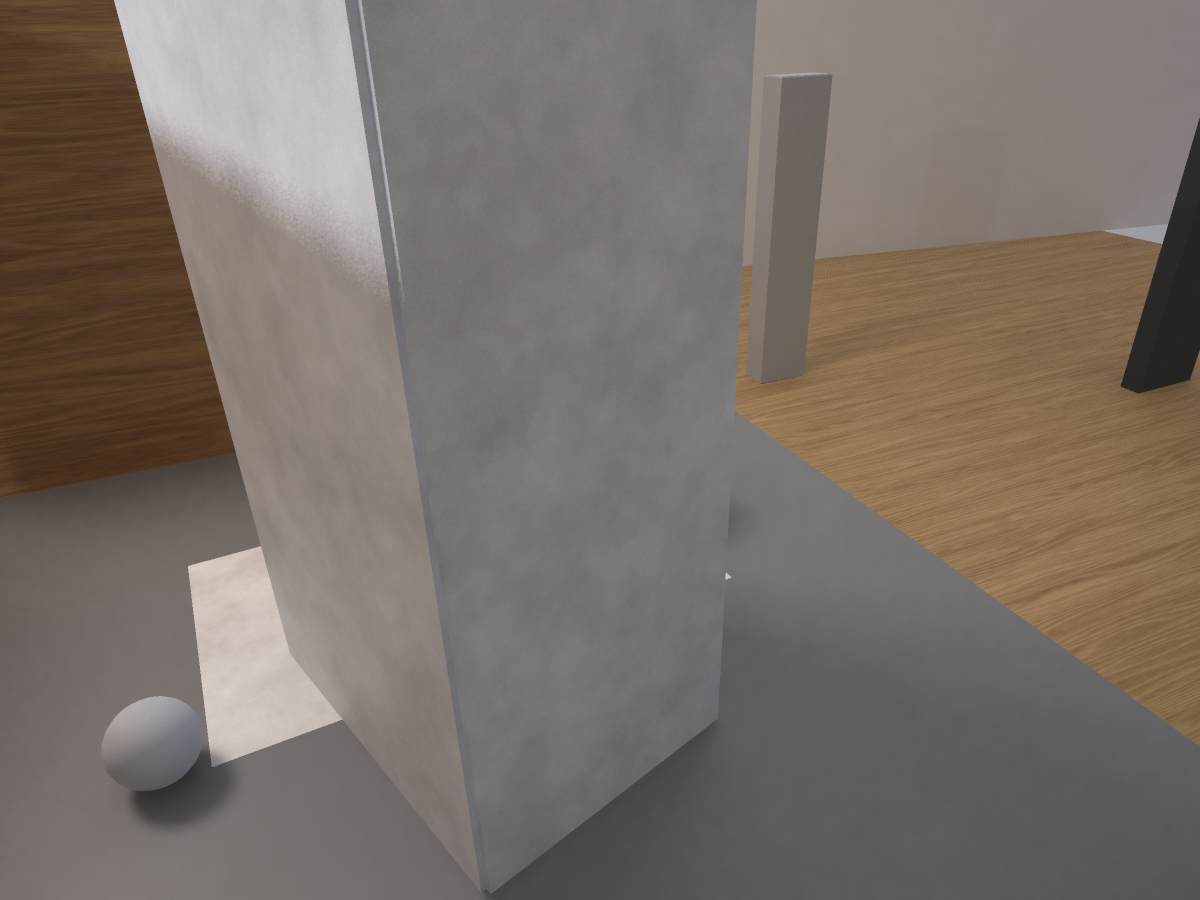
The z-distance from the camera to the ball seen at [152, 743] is 19.5 inches.
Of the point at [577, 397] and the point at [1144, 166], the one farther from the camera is the point at [1144, 166].
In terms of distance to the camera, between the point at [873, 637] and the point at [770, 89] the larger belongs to the point at [770, 89].
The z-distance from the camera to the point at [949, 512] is 84.6 inches.
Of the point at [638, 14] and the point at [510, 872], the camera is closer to the point at [638, 14].
